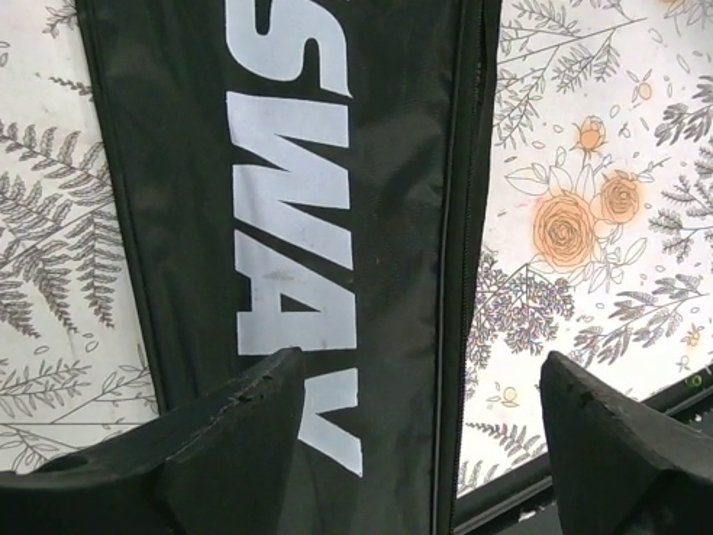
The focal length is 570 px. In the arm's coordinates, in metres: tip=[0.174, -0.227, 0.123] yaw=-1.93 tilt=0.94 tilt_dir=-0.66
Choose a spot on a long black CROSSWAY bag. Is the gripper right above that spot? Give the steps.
Long black CROSSWAY bag: pixel (294, 89)
Going straight down, the gripper lands at: (338, 339)
Offset right in the picture ≈ -0.018 m
Offset up in the picture ≈ 0.103 m
Picture right, in the arm's axes = (cos(yaw), sin(yaw)) = (cos(-1.93), sin(-1.93)) = (-0.352, -0.936)
Picture up, in the arm's axes = (-sin(yaw), cos(yaw)) = (0.936, -0.352)
Move = offset right × picture right + offset up × picture up = -0.018 × (-0.352, -0.936) + 0.103 × (0.936, -0.352) = (0.103, -0.019) m
New position = tip + move = (0.174, -0.227) + (0.103, -0.019) = (0.277, -0.246) m
Distance to move = √(0.103² + (-0.019)²) = 0.105 m
Lined up (within 0.02 m)? 0.105 ≥ 0.02, so no
